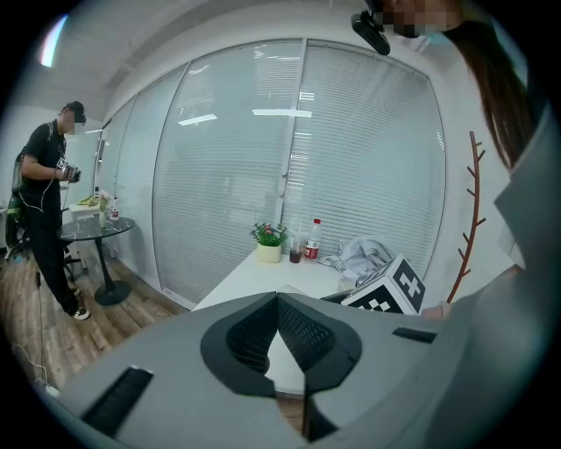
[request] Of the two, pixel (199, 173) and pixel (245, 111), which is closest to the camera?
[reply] pixel (245, 111)
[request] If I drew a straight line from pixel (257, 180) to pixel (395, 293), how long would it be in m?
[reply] 0.718
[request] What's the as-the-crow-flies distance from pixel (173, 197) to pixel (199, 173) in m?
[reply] 0.297
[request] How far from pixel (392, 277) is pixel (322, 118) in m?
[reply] 0.816
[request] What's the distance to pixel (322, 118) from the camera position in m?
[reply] 0.598
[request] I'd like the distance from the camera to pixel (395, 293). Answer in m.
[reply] 0.094
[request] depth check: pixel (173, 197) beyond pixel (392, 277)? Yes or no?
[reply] Yes
